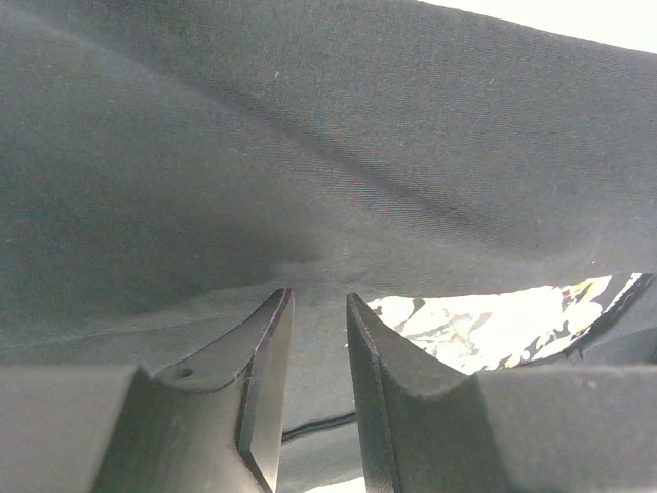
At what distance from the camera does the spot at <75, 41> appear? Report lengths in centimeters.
Maybe 9.1cm.

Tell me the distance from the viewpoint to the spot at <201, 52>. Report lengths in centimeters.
10.6cm or so.

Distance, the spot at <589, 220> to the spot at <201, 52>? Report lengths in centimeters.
21.8cm

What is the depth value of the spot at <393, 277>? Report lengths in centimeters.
Around 18.8cm.

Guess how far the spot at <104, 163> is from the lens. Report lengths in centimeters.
It's 11.0cm away.

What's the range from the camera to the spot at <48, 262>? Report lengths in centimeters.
Depth: 12.1cm.

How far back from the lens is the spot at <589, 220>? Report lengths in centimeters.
Depth: 22.1cm.

